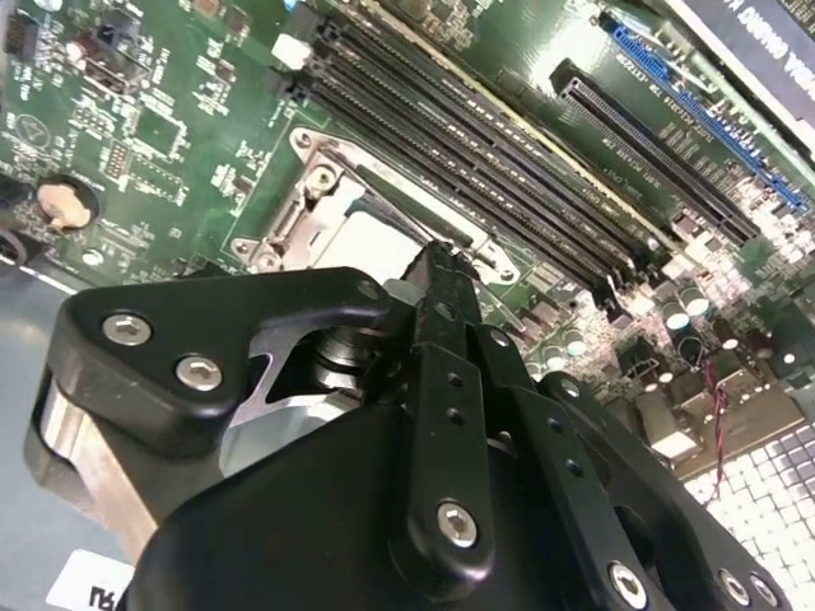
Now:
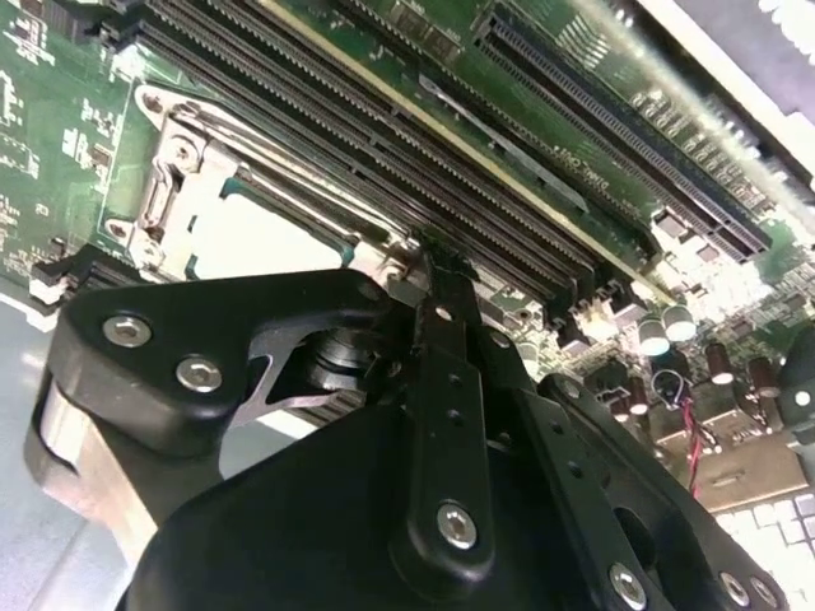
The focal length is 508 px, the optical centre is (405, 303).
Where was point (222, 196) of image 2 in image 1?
[346, 214]
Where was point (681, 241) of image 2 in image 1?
[694, 236]
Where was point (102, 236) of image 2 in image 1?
[224, 254]
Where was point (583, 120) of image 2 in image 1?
[633, 146]
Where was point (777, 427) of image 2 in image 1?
[773, 382]
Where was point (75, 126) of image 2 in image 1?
[228, 162]
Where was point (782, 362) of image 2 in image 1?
[769, 333]
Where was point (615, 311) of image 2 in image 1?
[653, 288]
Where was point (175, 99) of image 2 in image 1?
[321, 138]
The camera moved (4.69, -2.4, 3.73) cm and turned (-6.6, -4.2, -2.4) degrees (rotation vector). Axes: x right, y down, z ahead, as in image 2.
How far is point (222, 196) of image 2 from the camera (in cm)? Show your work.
Match in image 1: (346, 214)
Lens distortion: small
Without the rotation = (346, 214) rotated by (6.6, 4.2, 2.4) degrees = (388, 151)
Shift in x = 388 − 222 = 166 px
Pixels from centre = 388 − 405 = -17 px
Depth = (focal length × move right − pixels from centre × move ahead) / shift = (508 × 4.69 − (-17) × 3.73) / 166 = (2382.52 − (-63.41)) / 166 = 2445.93 / 166 = 14.7 cm
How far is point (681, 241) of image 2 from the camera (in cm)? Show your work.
Match in image 1: (694, 236)
Lens distortion: small
Without the rotation = (694, 236) rotated by (6.6, 4.2, 2.4) degrees = (757, 185)
Shift in x = 757 − 681 = 76 px
Pixels from centre = 757 − 405 = 352 px
Depth = (focal length × move right − pixels from centre × move ahead) / shift = (508 × 4.69 − 352 × 3.73) / 76 = (2382.52 − 1312.96) / 76 = 1069.56 / 76 = 14.1 cm
